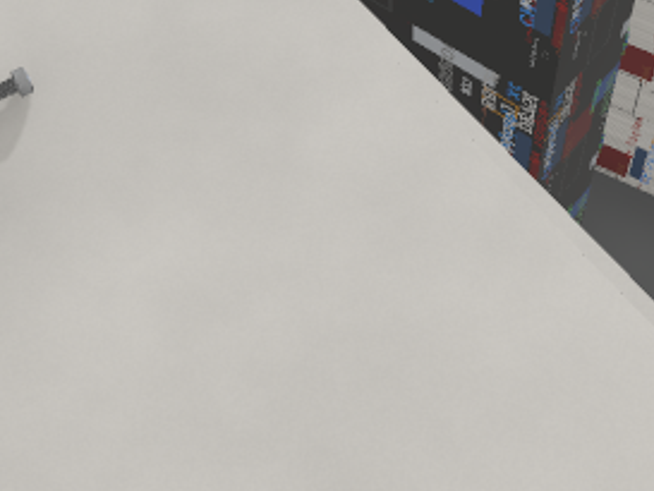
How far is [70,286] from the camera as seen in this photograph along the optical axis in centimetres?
28.0

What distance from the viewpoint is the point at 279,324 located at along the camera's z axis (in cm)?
27.5

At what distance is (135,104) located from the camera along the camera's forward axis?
304 mm

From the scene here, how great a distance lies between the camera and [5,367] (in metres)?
0.27

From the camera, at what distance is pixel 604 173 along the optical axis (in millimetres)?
760

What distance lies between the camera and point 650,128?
0.71 metres

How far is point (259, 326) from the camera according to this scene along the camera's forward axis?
274 millimetres
